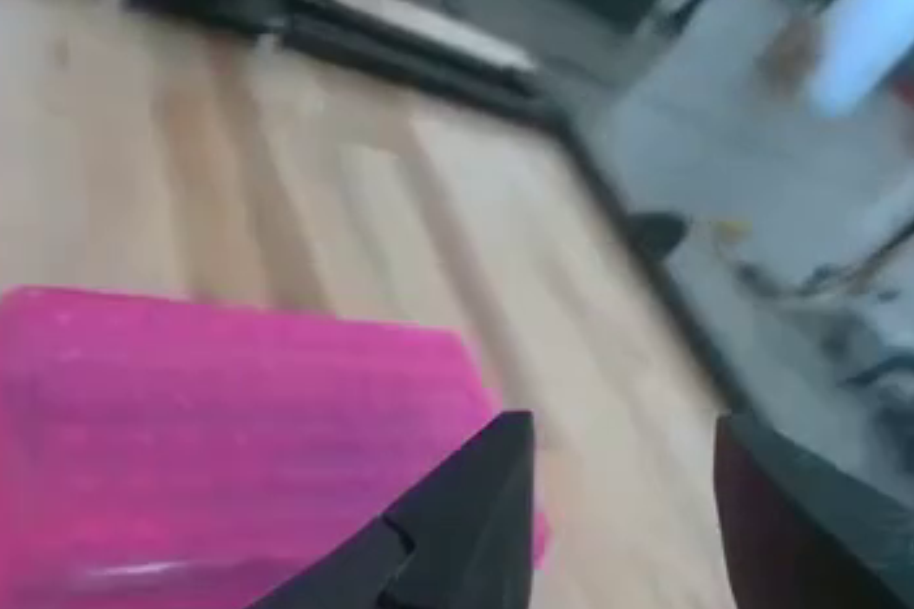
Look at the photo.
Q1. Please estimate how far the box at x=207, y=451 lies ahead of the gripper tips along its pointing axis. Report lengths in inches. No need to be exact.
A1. Approx. 6 inches.

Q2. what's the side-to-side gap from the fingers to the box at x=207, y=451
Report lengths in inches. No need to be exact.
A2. Left by 5 inches.

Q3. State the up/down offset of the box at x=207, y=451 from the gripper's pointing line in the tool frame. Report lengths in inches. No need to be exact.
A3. Down by 4 inches.

